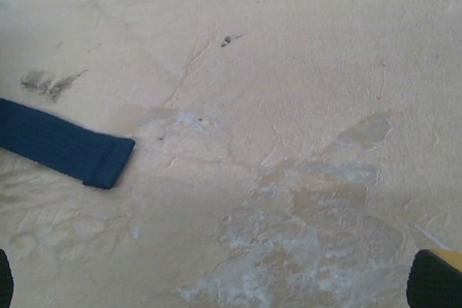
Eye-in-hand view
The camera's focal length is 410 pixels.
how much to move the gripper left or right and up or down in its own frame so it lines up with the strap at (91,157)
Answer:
5.3 cm left and 2.5 cm down
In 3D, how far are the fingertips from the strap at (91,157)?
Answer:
about 10.5 cm
